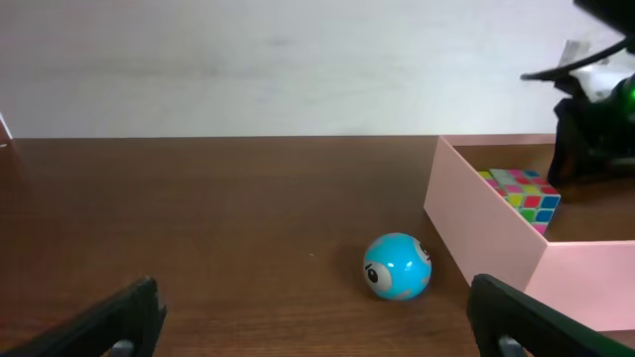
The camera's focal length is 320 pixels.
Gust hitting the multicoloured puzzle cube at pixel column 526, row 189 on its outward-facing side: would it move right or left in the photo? Left.
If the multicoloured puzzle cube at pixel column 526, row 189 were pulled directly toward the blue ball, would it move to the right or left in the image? Left.
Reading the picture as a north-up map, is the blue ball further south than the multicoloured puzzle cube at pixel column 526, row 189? Yes.
